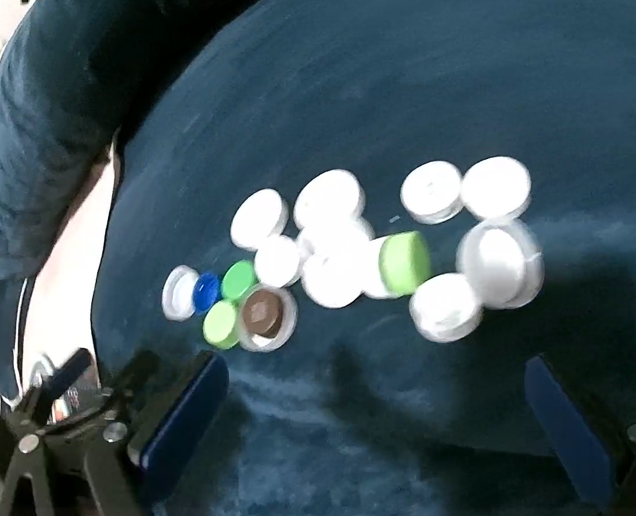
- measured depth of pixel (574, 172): 126 mm
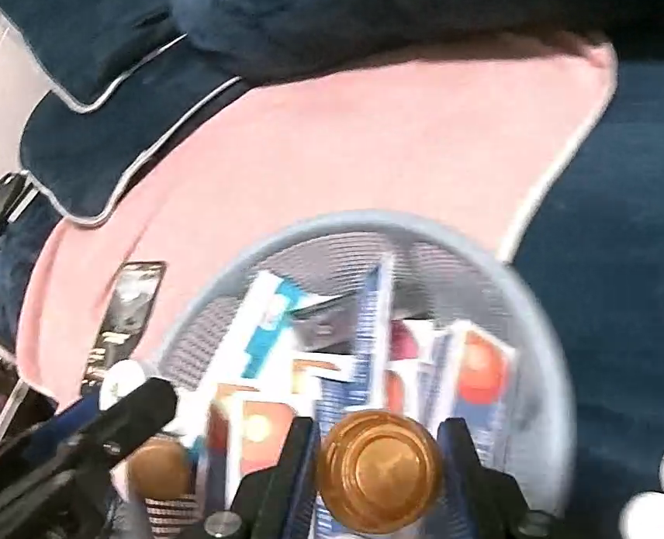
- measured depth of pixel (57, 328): 505 mm
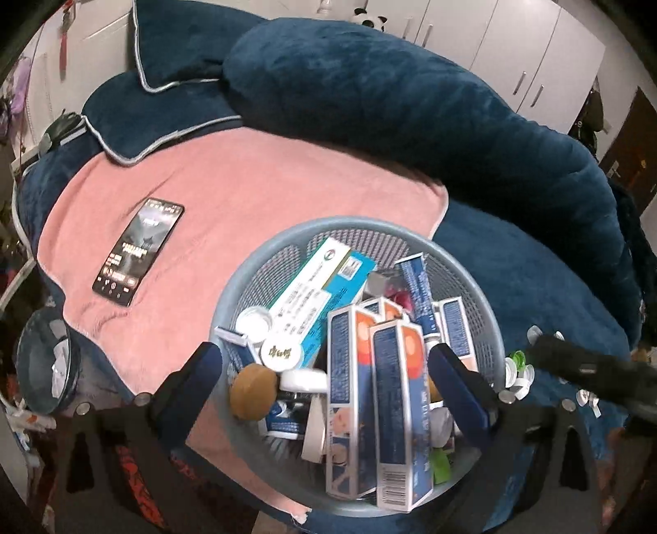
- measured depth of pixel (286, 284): 222 mm
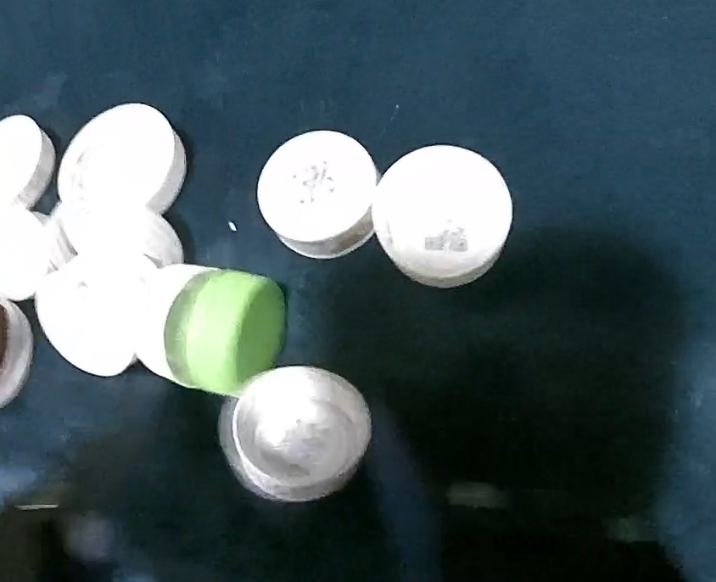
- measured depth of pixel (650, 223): 109 mm
